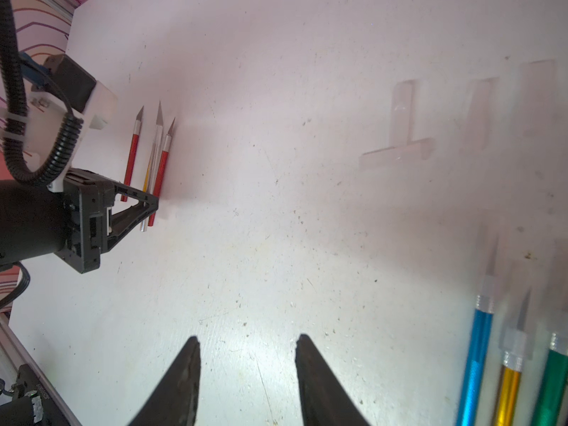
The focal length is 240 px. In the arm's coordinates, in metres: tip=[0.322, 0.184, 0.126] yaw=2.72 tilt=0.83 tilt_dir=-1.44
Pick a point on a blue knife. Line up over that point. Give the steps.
Blue knife: at (477, 361)
Where the gripper would land: (251, 348)
Gap right in the picture ≈ 0.090 m
Gap up in the picture ≈ -0.021 m
Picture right, in the arm's axes = (cos(yaw), sin(yaw)) = (cos(2.72), sin(2.72)) = (-0.912, 0.409)
Picture up, in the arm's axes = (-sin(yaw), cos(yaw)) = (-0.409, -0.912)
Move = gap right · picture right + gap up · picture up = 0.090 · (-0.912, 0.409) + (-0.021) · (-0.409, -0.912) = (-0.073, 0.056) m
Goal = tip + move = (0.322, 0.184) + (-0.073, 0.056) = (0.249, 0.240) m
Distance to move = √((-0.073)² + 0.056²) = 0.092 m
Lined up before the move (within 0.02 m)? 0.092 ≥ 0.02, so no
